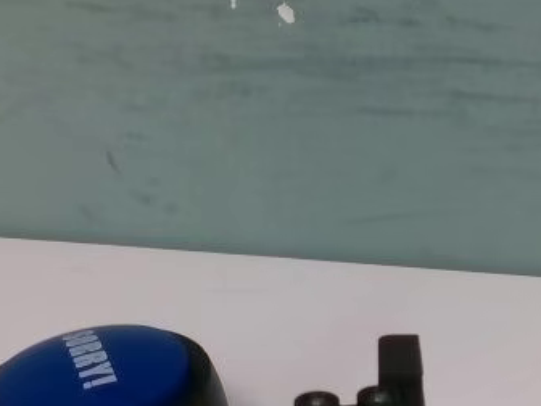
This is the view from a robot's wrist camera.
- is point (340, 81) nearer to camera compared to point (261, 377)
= Nope.
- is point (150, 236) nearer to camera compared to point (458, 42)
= Nope.
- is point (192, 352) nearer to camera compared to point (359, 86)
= Yep.
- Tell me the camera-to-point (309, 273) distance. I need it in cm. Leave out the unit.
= 47.7
